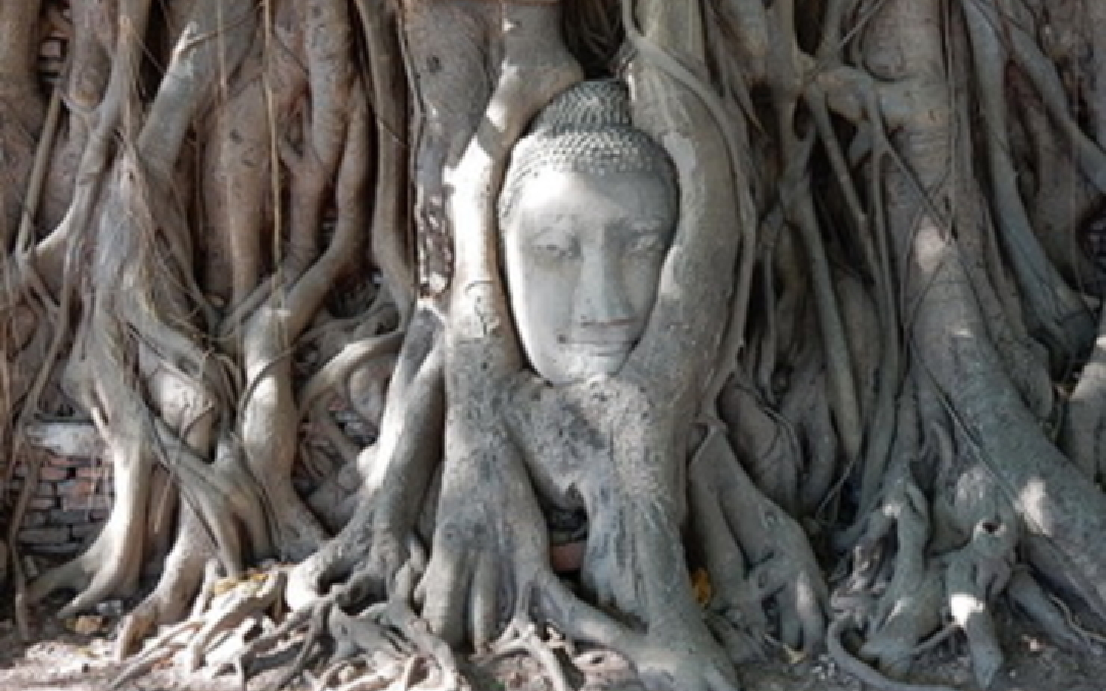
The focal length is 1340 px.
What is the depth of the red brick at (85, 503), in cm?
468.0
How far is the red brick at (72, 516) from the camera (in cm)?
468.8
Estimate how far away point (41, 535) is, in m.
4.672
